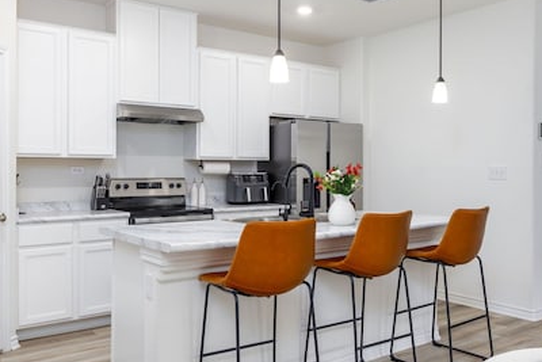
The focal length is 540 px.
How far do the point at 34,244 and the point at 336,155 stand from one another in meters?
2.92

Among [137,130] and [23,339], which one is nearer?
[23,339]

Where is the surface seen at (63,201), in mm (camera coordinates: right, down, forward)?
(-1759, 171, 4732)

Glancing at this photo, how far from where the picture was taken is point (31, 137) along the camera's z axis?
424 centimetres

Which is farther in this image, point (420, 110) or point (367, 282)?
point (420, 110)

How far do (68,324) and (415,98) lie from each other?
12.2ft

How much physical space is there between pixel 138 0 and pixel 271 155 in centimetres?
196

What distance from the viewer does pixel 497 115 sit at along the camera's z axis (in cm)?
464

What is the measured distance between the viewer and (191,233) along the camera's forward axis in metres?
2.84

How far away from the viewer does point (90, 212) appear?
4549 mm

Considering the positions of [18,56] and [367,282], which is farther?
[18,56]

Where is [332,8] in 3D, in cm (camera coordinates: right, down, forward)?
(56, -157, 491)

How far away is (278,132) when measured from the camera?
18.2ft

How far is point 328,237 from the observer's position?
10.1ft

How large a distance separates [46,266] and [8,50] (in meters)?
1.55

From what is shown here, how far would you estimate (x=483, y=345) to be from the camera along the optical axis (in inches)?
150

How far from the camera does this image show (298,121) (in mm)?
5365

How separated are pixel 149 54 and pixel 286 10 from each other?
4.28ft

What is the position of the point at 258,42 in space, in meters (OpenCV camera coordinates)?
(-0.14, -1.51, 5.95)

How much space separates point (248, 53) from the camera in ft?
19.2

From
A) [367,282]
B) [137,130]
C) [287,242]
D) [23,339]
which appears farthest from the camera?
[137,130]

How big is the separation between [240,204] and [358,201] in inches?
49.7

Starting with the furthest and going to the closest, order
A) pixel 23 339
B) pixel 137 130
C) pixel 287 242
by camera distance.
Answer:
pixel 137 130, pixel 23 339, pixel 287 242
